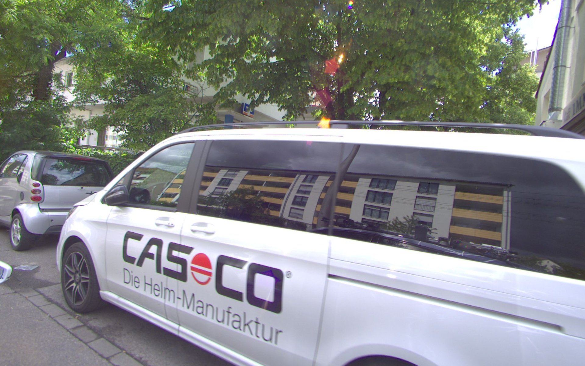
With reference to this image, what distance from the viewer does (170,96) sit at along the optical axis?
7.61 meters

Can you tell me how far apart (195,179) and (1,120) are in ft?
39.1

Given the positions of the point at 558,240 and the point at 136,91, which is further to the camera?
the point at 136,91

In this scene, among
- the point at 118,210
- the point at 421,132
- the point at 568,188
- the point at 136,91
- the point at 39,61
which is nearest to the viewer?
the point at 568,188

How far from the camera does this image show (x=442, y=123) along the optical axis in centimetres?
161

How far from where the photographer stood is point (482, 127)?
4.89 feet

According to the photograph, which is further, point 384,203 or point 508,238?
point 384,203

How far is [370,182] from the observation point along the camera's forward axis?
5.46 ft

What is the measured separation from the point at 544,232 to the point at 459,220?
317 mm

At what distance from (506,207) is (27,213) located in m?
5.95

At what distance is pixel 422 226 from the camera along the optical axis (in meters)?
1.47

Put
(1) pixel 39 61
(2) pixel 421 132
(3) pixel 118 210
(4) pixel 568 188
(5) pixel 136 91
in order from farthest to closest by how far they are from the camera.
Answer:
(5) pixel 136 91
(1) pixel 39 61
(3) pixel 118 210
(2) pixel 421 132
(4) pixel 568 188

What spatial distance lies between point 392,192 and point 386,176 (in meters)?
0.10

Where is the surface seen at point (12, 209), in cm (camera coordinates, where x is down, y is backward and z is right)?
(27, -476, -446)

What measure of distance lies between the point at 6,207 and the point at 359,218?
629 centimetres

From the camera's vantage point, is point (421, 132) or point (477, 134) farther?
point (421, 132)

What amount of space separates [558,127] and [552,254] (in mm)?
523

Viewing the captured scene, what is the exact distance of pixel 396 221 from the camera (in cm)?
152

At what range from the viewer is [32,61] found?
5.84m

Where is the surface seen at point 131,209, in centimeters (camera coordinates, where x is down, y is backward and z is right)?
(16, -268, -144)

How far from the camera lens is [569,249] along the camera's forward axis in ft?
3.93

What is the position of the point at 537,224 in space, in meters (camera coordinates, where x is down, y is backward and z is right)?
(0.13, -1.25, 1.01)

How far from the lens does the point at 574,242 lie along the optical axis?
3.93ft
